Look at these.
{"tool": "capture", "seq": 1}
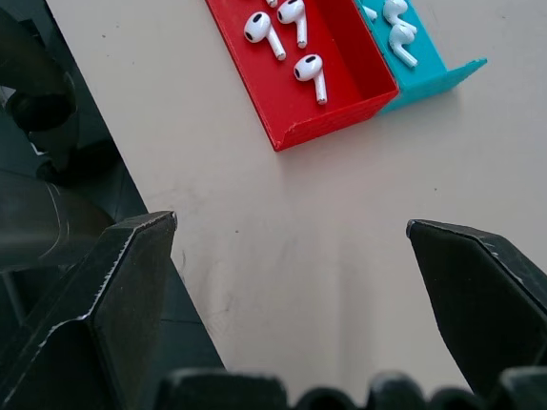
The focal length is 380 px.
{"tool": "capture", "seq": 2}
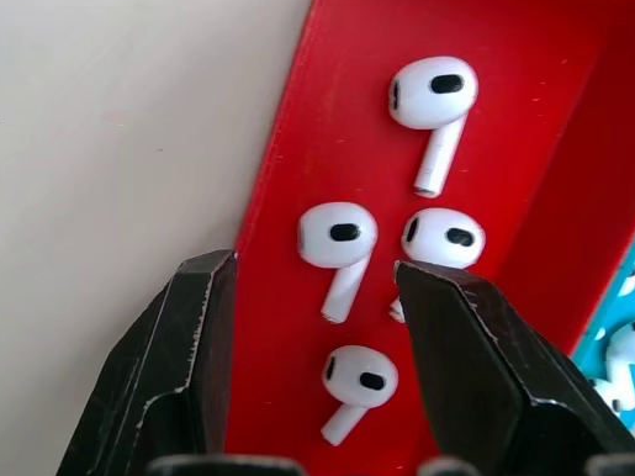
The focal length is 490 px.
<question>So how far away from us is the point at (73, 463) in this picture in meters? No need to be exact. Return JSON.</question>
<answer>{"value_m": 0.05}</answer>
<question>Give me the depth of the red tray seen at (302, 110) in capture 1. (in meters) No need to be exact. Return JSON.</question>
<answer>{"value_m": 0.23}</answer>
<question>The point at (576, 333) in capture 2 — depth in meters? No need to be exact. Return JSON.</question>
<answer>{"value_m": 0.11}</answer>
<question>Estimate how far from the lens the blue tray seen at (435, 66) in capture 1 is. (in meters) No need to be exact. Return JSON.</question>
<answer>{"value_m": 0.26}</answer>
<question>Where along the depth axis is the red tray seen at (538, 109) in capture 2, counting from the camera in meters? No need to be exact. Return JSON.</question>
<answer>{"value_m": 0.12}</answer>
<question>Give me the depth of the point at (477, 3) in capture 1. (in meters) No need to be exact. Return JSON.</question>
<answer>{"value_m": 0.29}</answer>
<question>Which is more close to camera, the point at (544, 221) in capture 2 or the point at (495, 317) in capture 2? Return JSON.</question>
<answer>{"value": "point at (495, 317) in capture 2"}</answer>
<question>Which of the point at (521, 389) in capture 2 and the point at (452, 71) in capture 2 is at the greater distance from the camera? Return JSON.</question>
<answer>{"value": "point at (452, 71) in capture 2"}</answer>
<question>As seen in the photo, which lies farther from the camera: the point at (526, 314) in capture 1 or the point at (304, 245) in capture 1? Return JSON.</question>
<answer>{"value": "point at (304, 245) in capture 1"}</answer>
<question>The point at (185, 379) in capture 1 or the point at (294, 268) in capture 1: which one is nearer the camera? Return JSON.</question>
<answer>{"value": "point at (185, 379) in capture 1"}</answer>
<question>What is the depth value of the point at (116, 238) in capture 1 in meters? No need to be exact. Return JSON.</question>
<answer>{"value_m": 0.07}</answer>
